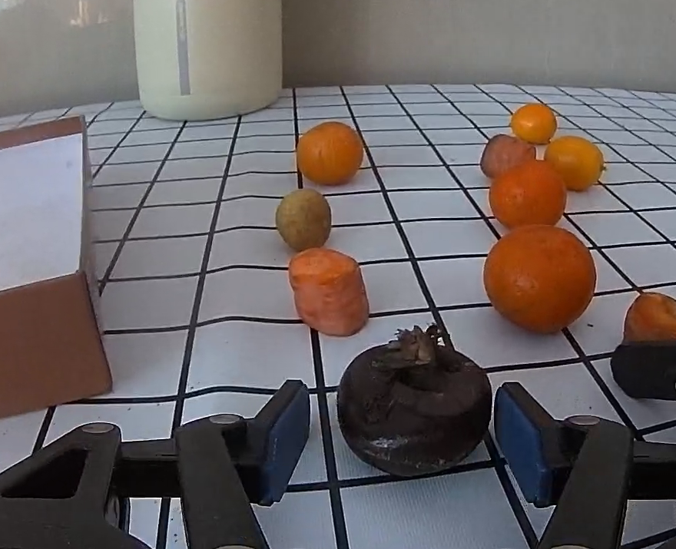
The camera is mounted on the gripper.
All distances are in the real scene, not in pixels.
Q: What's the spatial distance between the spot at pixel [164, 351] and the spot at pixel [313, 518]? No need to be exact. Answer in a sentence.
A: I'd say 4 inches.
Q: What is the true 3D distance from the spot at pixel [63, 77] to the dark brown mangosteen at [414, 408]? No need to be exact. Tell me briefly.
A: About 23 inches, straight-line.
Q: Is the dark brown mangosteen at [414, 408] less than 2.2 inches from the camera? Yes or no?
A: No.
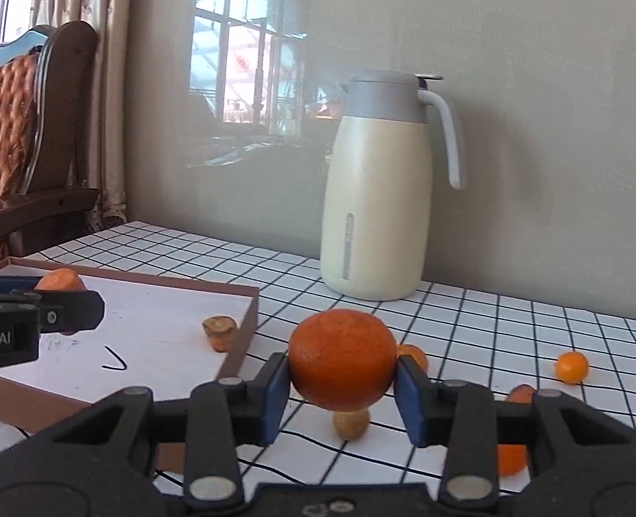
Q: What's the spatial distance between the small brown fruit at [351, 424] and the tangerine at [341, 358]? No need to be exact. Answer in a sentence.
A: I'd say 7 inches.
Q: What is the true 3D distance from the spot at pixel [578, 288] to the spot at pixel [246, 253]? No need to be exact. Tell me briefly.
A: About 20 inches, straight-line.
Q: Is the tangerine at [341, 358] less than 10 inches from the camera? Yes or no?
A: Yes.
